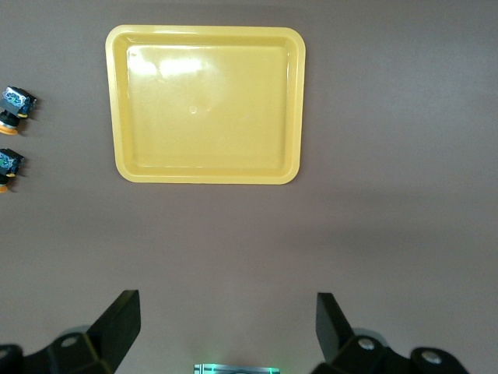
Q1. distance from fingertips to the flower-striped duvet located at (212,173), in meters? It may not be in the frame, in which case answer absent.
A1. absent

Q2. Which way and how far, on each of its three axes, should the hand travel to reach the yellow tray located at (207,105), in meters? Positive means right and down and forward. It may not be in the frame, in which case answer absent.
A2. [-0.07, -0.16, +0.41]

